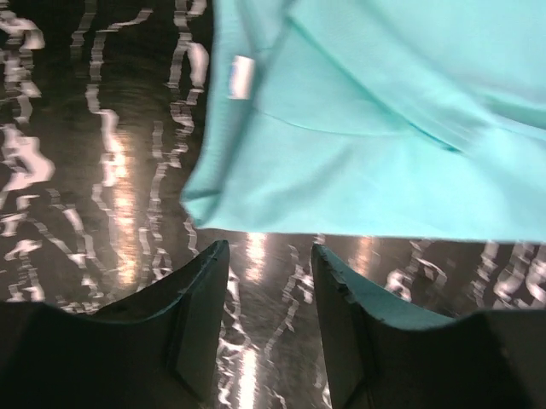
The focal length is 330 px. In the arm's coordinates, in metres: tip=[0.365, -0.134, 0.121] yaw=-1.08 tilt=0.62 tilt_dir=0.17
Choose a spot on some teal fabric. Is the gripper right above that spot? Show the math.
Teal fabric: at (393, 117)
Going straight down, the gripper lands at: (242, 197)
Gap right in the image ~ 0.110 m
Gap up in the image ~ 0.057 m
Image right, in the arm's axes = (cos(yaw), sin(yaw)) = (cos(-1.08), sin(-1.08)) = (0.471, -0.882)
Image up, in the arm's axes = (-sin(yaw), cos(yaw)) = (0.882, 0.471)
Move = gap right * image right + gap up * image up = 0.110 * (0.471, -0.882) + 0.057 * (0.882, 0.471) = (0.102, -0.070) m
Goal = tip + move = (0.365, -0.134) + (0.102, -0.070) = (0.467, -0.204) m
Distance to move = sqrt(0.102**2 + (-0.070)**2) = 0.124 m
Lined up (within 0.02 m)? 0.124 >= 0.02, so no
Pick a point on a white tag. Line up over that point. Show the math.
White tag: at (243, 64)
Going straight down, the gripper lands at: (242, 197)
Gap right in the image ~ 0.002 m
Gap up in the image ~ 0.089 m
Image right, in the arm's axes = (cos(yaw), sin(yaw)) = (cos(-1.08), sin(-1.08)) = (0.471, -0.882)
Image up, in the arm's axes = (-sin(yaw), cos(yaw)) = (0.882, 0.471)
Move = gap right * image right + gap up * image up = 0.002 * (0.471, -0.882) + 0.089 * (0.882, 0.471) = (0.079, 0.040) m
Goal = tip + move = (0.365, -0.134) + (0.079, 0.040) = (0.444, -0.094) m
Distance to move = sqrt(0.079**2 + 0.040**2) = 0.089 m
Lined up before the move (within 0.02 m)? 0.089 >= 0.02, so no
